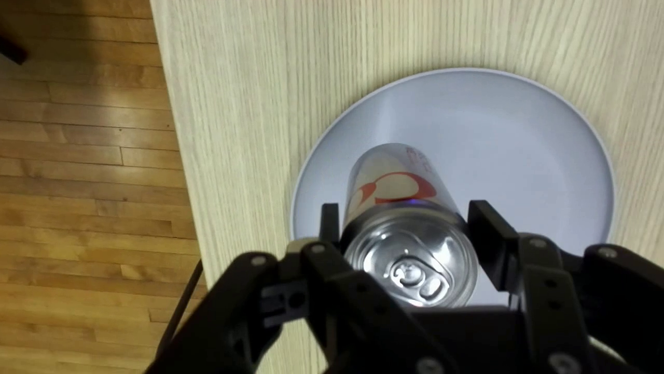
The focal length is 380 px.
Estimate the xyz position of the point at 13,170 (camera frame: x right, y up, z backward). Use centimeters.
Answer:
(-102.2, 5.5, -121.2)

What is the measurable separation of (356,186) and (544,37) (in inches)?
7.50

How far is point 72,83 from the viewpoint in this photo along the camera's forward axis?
1.099m

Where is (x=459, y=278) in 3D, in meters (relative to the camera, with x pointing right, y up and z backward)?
(0.047, -0.035, -0.145)

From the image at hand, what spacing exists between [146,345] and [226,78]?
1495 mm

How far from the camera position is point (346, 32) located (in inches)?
10.75

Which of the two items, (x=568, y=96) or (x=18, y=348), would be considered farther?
(x=18, y=348)

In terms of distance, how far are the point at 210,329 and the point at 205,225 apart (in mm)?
258

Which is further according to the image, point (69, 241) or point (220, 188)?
point (69, 241)

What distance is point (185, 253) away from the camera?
1.286 m

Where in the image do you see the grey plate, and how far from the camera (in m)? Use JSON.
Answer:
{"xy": [519, 156], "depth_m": 0.299}

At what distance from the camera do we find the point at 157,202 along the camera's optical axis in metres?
1.220

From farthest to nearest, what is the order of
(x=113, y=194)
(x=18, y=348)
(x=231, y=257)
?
1. (x=18, y=348)
2. (x=113, y=194)
3. (x=231, y=257)

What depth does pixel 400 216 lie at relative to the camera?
0.144 m

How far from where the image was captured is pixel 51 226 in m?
1.276

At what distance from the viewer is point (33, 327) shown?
4.750ft

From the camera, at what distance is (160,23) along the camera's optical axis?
27.9 cm

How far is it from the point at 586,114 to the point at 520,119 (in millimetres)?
50
